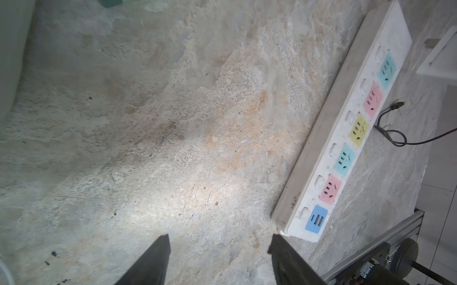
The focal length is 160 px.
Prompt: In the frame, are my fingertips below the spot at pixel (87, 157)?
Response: Yes

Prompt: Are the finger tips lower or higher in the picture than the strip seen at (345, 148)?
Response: Lower

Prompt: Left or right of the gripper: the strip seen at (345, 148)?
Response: Right

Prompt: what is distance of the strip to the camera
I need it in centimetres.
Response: 21.8cm

